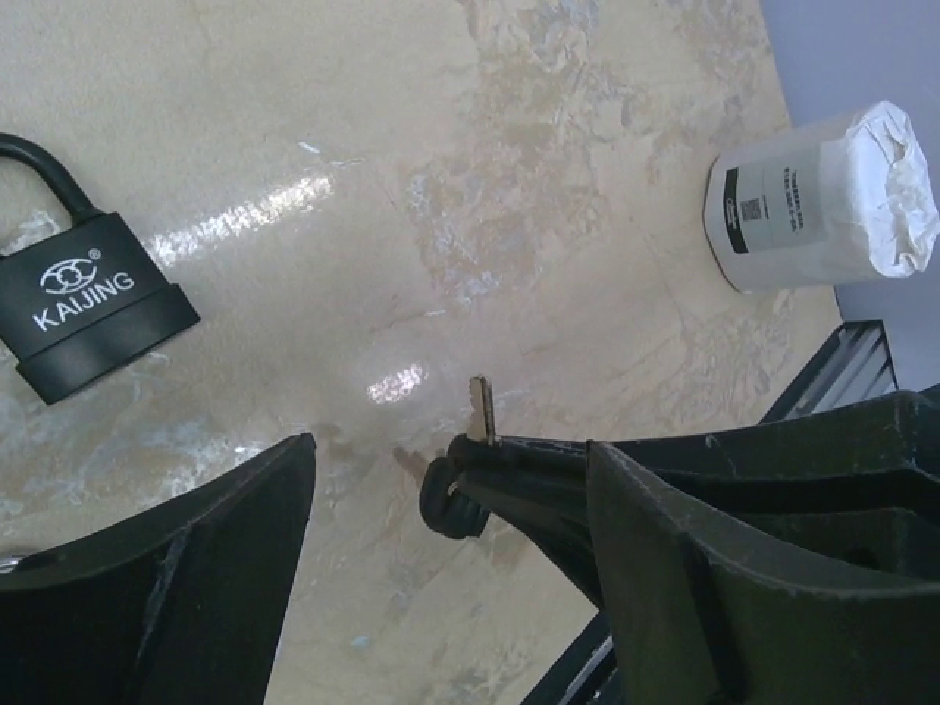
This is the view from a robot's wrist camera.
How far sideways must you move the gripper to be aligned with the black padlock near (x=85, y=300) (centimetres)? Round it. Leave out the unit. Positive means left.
+12
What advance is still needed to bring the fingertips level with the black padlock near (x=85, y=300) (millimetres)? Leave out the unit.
63
